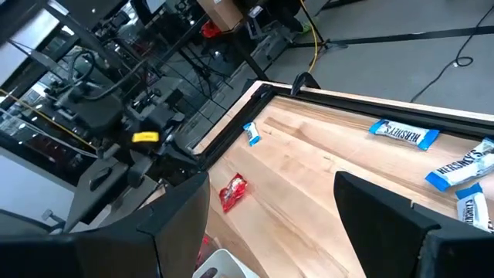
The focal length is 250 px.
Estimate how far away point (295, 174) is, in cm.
48.2
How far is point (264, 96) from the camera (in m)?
0.742
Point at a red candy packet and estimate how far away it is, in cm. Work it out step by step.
Location: (232, 192)
Endpoints: (221, 204), (244, 180)
Size in the image = sqrt((244 - 221)**2 + (204 - 180)**2) = 33 px
True size ~ 7.5 cm
Distance = focal length * true size / size in the image = 250 * 7.5 / 33 = 56.8 cm
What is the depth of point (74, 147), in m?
3.011
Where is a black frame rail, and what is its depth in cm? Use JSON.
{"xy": [474, 128], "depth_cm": 30.9}
